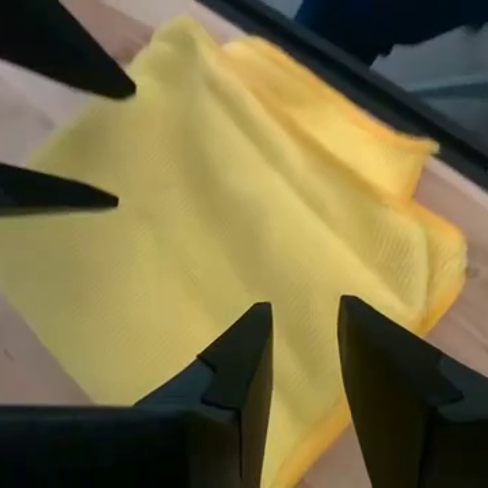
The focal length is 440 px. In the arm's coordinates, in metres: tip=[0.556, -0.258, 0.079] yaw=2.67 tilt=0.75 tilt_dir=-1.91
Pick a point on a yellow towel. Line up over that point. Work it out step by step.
Yellow towel: at (259, 176)
Going straight down, the gripper lands at: (313, 351)
Error right in the image ≈ -0.017 m
Error up in the image ≈ 0.062 m
Image right, in the arm's axes = (cos(yaw), sin(yaw)) = (cos(2.67), sin(2.67)) = (-0.891, 0.454)
Image up, in the arm's axes = (-sin(yaw), cos(yaw)) = (-0.454, -0.891)
Move = error right · image right + error up · image up = -0.017 · (-0.891, 0.454) + 0.062 · (-0.454, -0.891) = (-0.013, -0.063) m
Goal = tip + move = (0.556, -0.258) + (-0.013, -0.063) = (0.543, -0.321) m
Distance to move = √((-0.013)² + (-0.063)²) = 0.064 m
Lined up already (within 0.02 m)? 0.064 ≥ 0.02, so no
